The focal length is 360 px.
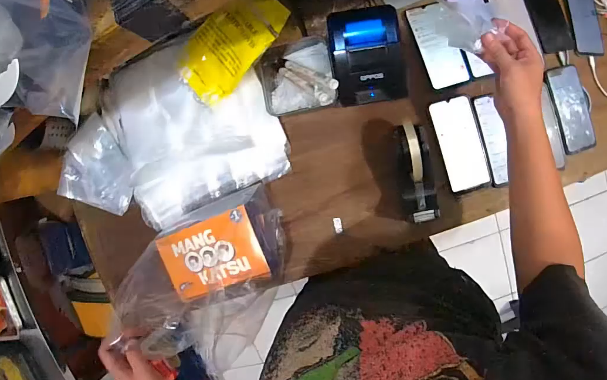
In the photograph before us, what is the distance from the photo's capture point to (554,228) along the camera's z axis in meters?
0.344

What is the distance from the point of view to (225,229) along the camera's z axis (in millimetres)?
545

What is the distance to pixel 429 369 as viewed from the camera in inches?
8.69

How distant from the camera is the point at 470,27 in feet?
1.302

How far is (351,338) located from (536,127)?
333 mm

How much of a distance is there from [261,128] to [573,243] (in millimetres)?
522

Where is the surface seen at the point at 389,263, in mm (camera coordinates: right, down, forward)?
(127, 110, 523)

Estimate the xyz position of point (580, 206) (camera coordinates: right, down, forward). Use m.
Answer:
(1.238, 0.065, 1.280)

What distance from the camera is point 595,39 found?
1.615 ft

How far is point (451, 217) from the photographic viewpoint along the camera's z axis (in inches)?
23.85

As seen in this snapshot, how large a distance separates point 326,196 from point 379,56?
0.264m

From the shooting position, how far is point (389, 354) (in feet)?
0.820

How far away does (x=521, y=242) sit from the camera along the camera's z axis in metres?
0.375

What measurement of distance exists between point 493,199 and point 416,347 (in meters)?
0.432

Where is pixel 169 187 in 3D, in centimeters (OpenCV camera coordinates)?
(-26.2, -0.6, 67.0)

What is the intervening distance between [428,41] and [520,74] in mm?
222

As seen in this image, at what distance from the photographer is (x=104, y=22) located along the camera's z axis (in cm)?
24.7
